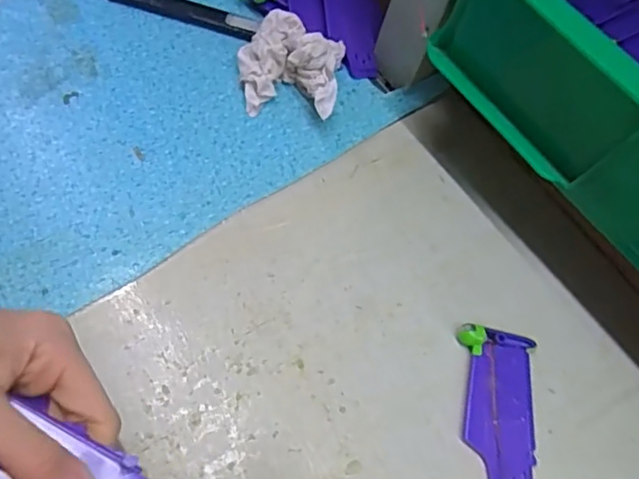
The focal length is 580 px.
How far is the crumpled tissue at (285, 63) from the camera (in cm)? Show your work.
Endpoints: (271, 11), (326, 118)
Real size ≈ 8.3 cm
Size in pixels = √((326 − 271)² + (118 − 11)²) = 120 px
Distance = focal length × real size ÷ size in pixels = 580 × 8.3 ÷ 120 = 40.1 cm
